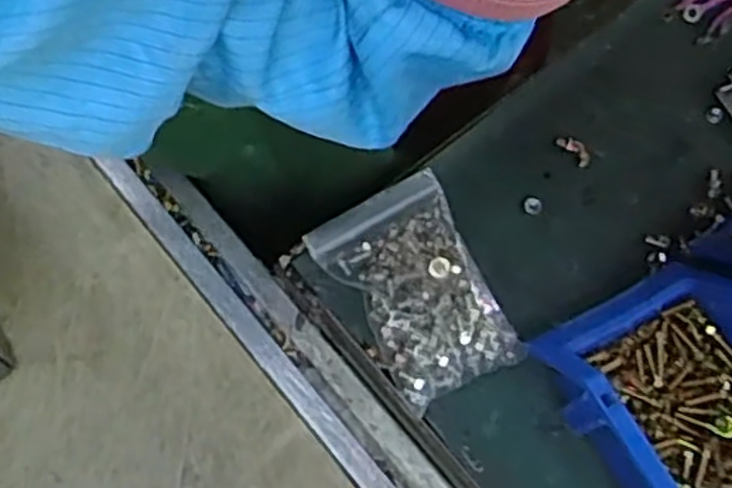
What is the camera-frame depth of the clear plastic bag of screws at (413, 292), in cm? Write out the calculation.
Edges: (364, 201), (464, 384)
Actual size across the view ≈ 12.1 cm
Size in the image = √((464 - 364)² + (384 - 201)²) = 209 px
Focal length ≈ 850 px
Depth = focal length · actual size / size in the image = 850 · 12.1 / 209 = 49.2 cm
